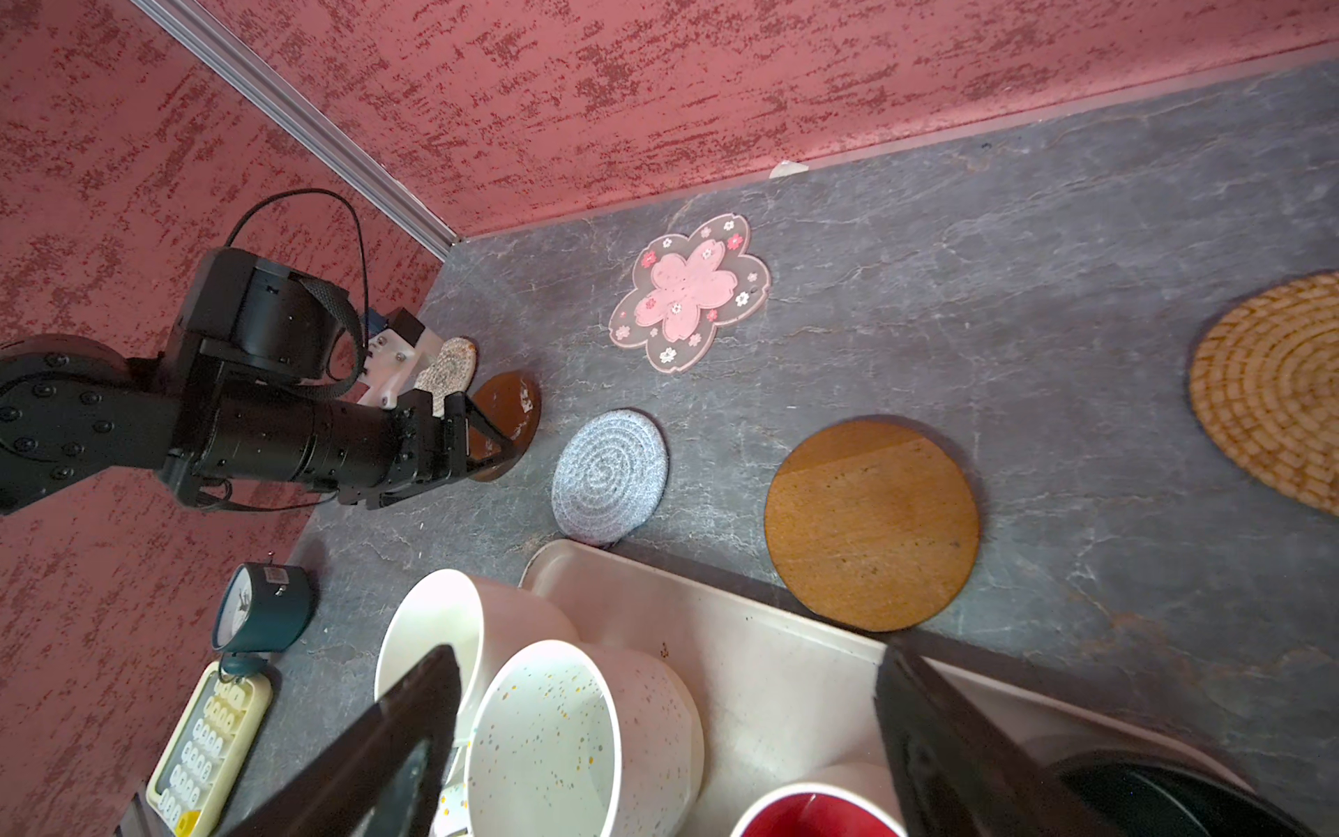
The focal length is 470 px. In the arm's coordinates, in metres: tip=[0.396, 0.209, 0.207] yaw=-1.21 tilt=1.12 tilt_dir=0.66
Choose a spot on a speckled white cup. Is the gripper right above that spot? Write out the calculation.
Speckled white cup: pixel (583, 759)
Going straight down, the gripper lands at: (856, 714)
Offset right in the picture ≈ -0.157 m
Offset up in the picture ≈ -0.021 m
Picture right, in the arm's axes = (cos(yaw), sin(yaw)) = (cos(-1.21), sin(-1.21)) = (0.353, -0.936)
Picture up, in the arm's axes = (-sin(yaw), cos(yaw)) = (0.936, 0.353)
Move = offset right * picture right + offset up * picture up = -0.157 * (0.353, -0.936) + (-0.021) * (0.936, 0.353) = (-0.075, 0.140) m
New position = tip + move = (0.396, 0.209) + (-0.075, 0.140) = (0.321, 0.349) m
Length of the move = sqrt((-0.075)^2 + 0.140^2) = 0.159 m
Lined up (within 0.02 m)? 0.159 >= 0.02, so no
